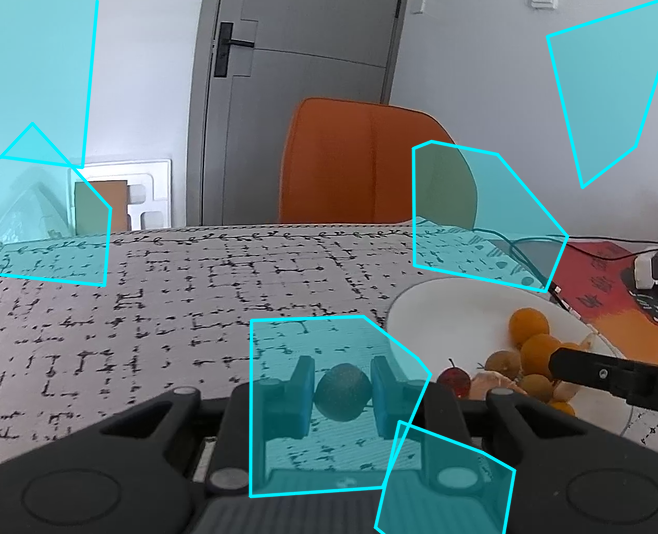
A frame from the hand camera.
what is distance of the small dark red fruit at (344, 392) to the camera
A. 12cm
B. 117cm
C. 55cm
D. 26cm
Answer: A. 12cm
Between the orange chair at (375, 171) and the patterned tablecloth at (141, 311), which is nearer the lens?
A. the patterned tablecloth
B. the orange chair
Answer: A. the patterned tablecloth
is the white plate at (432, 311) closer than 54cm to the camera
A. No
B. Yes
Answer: B. Yes
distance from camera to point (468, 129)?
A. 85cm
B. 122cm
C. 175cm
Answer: B. 122cm
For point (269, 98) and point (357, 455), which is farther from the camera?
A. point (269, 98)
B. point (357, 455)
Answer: A. point (269, 98)
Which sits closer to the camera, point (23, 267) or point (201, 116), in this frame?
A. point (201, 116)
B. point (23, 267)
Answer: B. point (23, 267)
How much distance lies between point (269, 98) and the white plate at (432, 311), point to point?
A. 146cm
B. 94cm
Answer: A. 146cm
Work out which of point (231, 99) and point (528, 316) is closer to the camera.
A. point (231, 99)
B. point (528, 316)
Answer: B. point (528, 316)
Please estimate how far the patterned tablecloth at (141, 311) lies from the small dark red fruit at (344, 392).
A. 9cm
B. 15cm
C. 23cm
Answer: C. 23cm
